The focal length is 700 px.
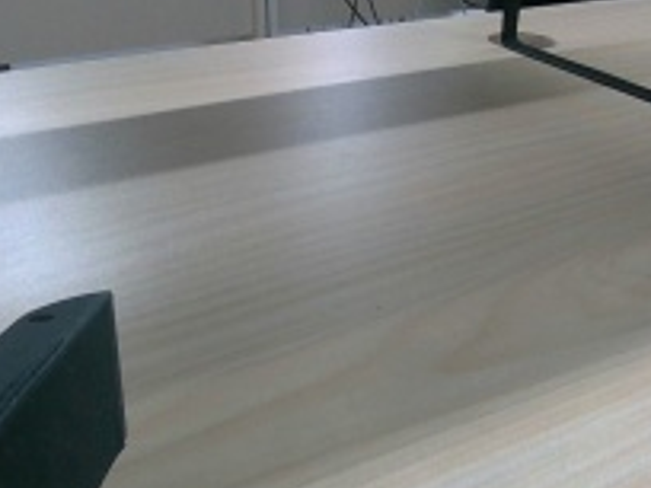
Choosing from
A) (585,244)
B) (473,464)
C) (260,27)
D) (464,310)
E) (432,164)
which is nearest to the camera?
(473,464)

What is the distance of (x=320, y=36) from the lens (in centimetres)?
65.4

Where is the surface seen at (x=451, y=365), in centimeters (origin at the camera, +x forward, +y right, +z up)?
(23.9, 4.4, -4.2)

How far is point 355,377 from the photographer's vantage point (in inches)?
9.18

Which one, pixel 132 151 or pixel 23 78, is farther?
pixel 23 78

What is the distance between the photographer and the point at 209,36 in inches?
81.81

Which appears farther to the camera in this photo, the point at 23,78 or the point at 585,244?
the point at 23,78

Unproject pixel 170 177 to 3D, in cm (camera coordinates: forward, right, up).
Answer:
(37.3, -8.2, 3.5)

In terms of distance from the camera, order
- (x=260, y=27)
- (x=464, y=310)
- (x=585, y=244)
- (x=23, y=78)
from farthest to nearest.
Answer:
(x=260, y=27), (x=23, y=78), (x=585, y=244), (x=464, y=310)

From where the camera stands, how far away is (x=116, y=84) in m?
0.517

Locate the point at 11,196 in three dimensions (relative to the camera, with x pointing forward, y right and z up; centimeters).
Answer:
(34.9, -15.6, 2.4)

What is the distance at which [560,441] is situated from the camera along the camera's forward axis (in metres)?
0.207

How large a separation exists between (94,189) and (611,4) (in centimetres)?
70.7

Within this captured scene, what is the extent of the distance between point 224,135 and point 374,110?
110 mm

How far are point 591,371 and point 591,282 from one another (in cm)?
6.2

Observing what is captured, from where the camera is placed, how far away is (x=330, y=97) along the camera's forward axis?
0.498m

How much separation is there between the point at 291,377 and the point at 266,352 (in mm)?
16

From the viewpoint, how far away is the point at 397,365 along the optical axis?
239 millimetres

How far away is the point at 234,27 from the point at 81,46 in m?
0.442

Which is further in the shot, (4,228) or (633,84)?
(633,84)

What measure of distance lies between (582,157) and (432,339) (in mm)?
210

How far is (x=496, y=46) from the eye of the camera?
25.03 inches

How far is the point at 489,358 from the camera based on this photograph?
24.2 centimetres
